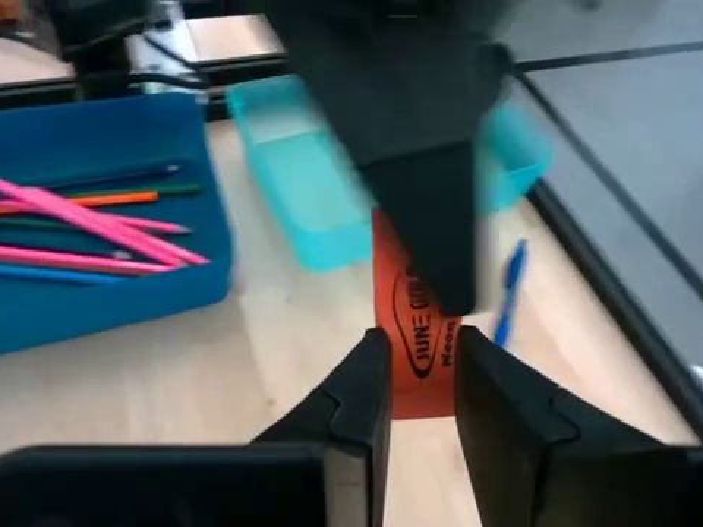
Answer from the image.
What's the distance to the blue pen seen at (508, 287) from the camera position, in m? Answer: 0.416m
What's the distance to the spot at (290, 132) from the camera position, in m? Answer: 0.499m
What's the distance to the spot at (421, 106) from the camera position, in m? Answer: 0.091m
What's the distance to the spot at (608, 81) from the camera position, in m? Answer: 2.176m
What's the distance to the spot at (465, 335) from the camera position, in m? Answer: 0.098m
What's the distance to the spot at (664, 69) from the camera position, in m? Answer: 2.291m
